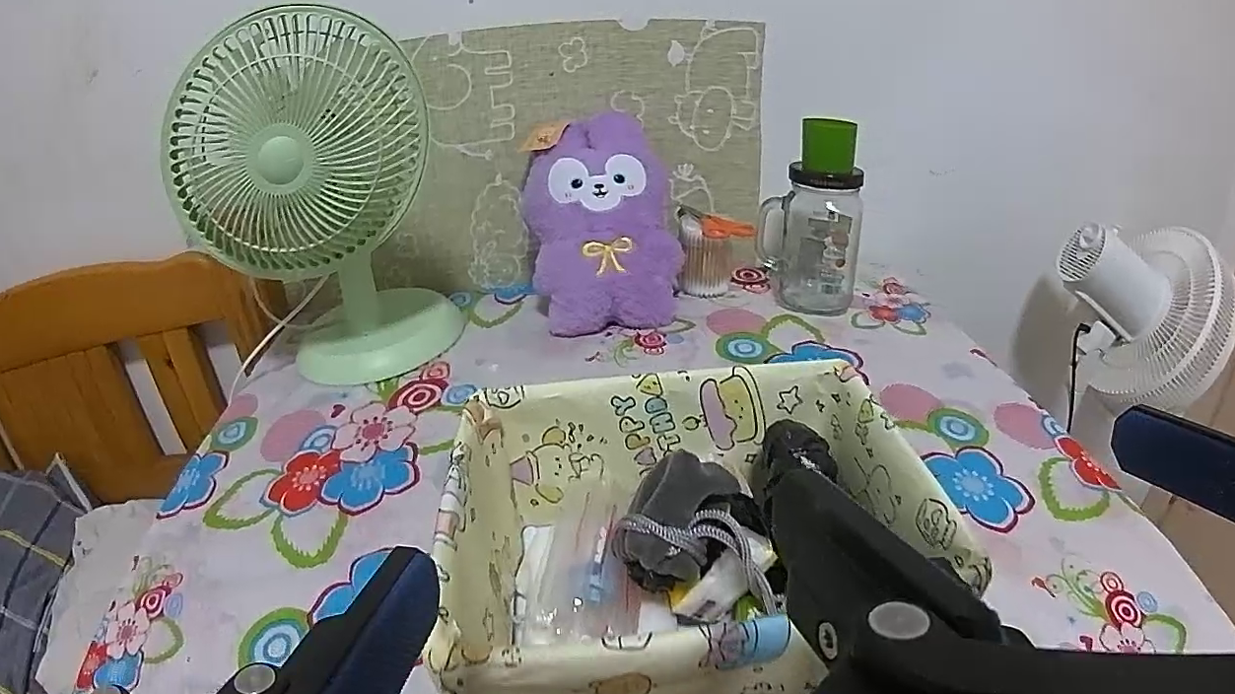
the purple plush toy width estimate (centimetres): 12.3
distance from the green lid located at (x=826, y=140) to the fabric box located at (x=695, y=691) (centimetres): 47.5
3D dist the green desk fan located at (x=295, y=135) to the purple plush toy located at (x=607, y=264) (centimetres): 28.7
